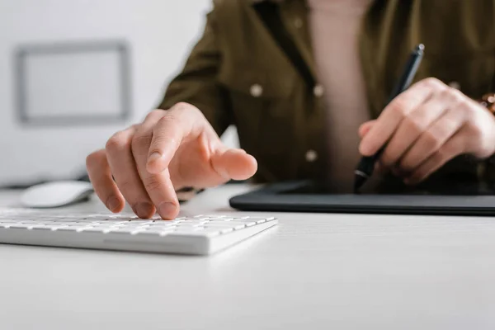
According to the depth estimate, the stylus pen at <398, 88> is 28 inches from the camera.
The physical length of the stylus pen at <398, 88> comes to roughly 7 inches.
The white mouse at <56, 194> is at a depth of 28 inches.
